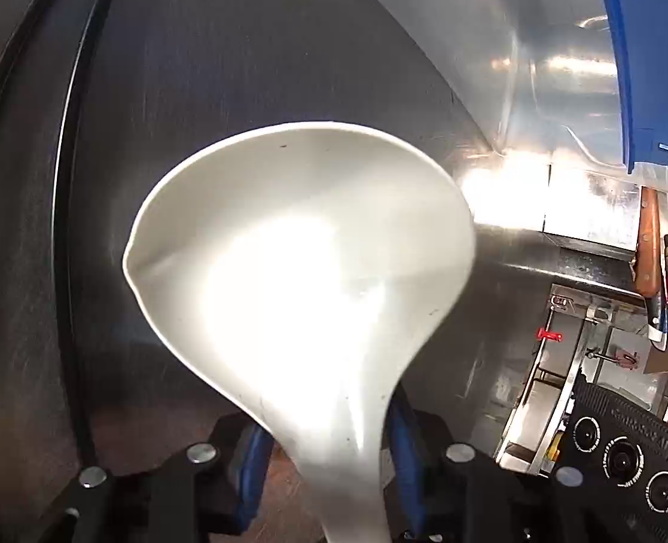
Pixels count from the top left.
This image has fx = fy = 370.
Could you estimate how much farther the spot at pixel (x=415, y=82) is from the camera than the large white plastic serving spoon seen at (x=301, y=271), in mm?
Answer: 71
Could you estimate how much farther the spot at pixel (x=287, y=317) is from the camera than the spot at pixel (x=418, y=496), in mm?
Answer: 32
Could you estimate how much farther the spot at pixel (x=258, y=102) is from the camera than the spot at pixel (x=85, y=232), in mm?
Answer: 31
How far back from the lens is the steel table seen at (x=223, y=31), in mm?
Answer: 98
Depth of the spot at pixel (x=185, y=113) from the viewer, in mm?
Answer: 96
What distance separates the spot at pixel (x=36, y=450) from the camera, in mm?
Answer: 73
